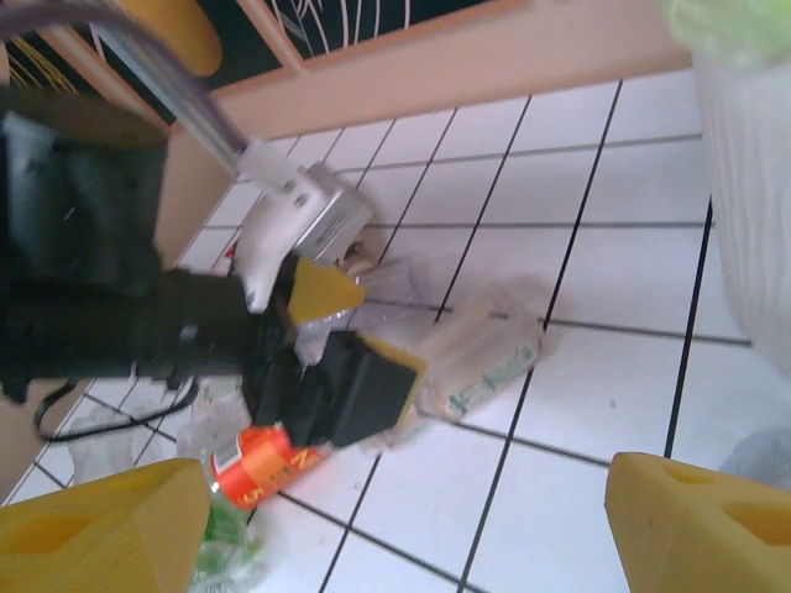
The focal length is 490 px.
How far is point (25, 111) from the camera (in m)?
0.165
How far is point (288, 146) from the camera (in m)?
0.808
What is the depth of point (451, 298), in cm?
45.3
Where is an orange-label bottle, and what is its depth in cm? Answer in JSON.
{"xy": [260, 463], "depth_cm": 38.0}
